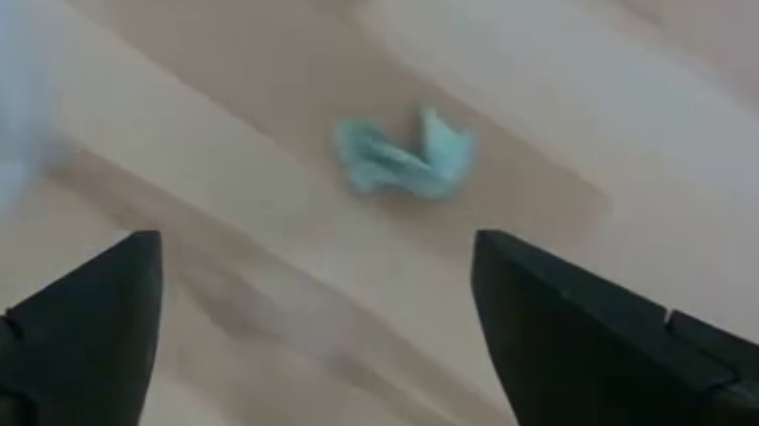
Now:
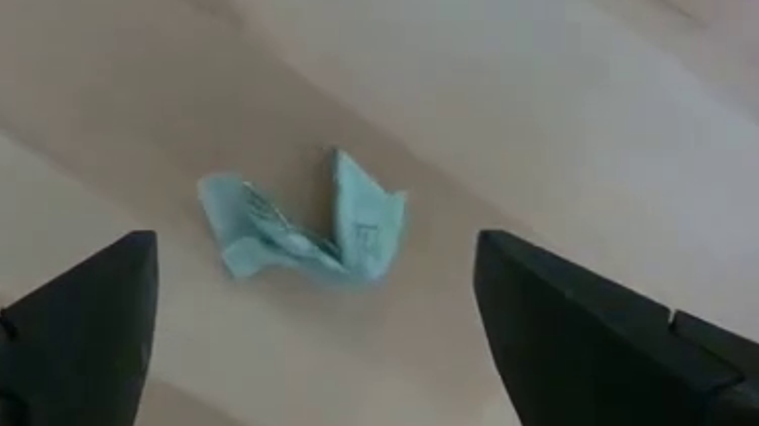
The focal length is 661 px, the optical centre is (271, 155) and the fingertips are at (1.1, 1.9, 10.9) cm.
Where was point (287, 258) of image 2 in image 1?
[392, 177]
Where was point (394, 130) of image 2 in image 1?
[462, 91]
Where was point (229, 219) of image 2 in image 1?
[352, 151]
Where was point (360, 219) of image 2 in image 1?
[441, 146]
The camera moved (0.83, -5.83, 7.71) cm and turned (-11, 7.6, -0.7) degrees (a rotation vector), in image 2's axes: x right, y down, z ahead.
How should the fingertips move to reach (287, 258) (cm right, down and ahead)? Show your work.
In image 1: (392, 177)
Lens distortion: small
Without the rotation = (392, 177) rotated by (11, -7.6, 0.7) degrees = (304, 51)
Shift in y = 51 - 258 = -207 px
Pixels from centre = 51 - 155 = -104 px
Depth = (focal length · move down - pixels from centre · move ahead) / shift = (661 · (-5.83) - (-104) · 7.71) / (-207) = (-3853.63 - (-801.84)) / (-207) = -3051.79 / (-207) = 14.7 cm
Right of the camera = (x - centre x) · depth / focal length = (287 - 271) · 14.7 / 661 = 0.4 cm
Down from the camera = (y - centre y) · depth / focal length = (258 - 155) · 14.7 / 661 = 2.3 cm
From the fingertips = (right, down, depth) - fingertips = (0.4, 2.3, 14.7) - (1.1, 1.9, 10.9) = (-0.7, 0.4, 3.8) cm
Between the fingers? no
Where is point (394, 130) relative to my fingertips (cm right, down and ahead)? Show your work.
In image 1: (462, 91)
Lens distortion: small
Without the rotation = (462, 91) rotated by (11, -7.6, 0.7) degrees = (377, -36)
Shift in y = -36 - 130 = -166 px
Pixels from centre = -36 - 155 = -191 px
Depth = (focal length · move down - pixels from centre · move ahead) / shift = (661 · (-5.83) - (-191) · 7.71) / (-166) = (-3853.63 - (-1472.61)) / (-166) = -2381.02 / (-166) = 14.3 cm
Right of the camera = (x - centre x) · depth / focal length = (394 - 271) · 14.3 / 661 = 2.7 cm
Down from the camera = (y - centre y) · depth / focal length = (130 - 155) · 14.3 / 661 = -0.5 cm
From the fingertips = (right, down, depth) - fingertips = (2.7, -0.5, 14.3) - (1.1, 1.9, 10.9) = (1.6, -2.4, 3.4) cm
Between the fingers? no
